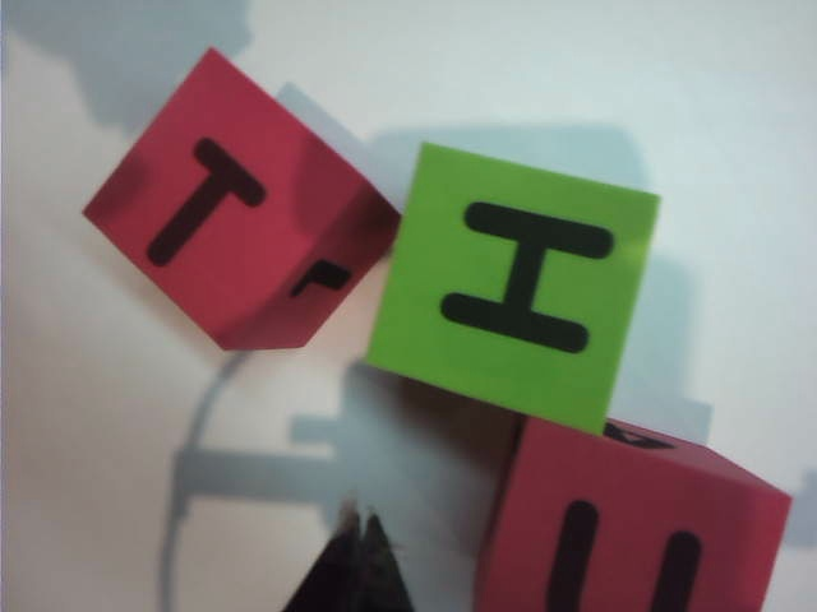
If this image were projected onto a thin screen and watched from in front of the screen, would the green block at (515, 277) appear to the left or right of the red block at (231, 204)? right
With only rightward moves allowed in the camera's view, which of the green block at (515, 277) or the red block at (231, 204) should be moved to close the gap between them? the red block
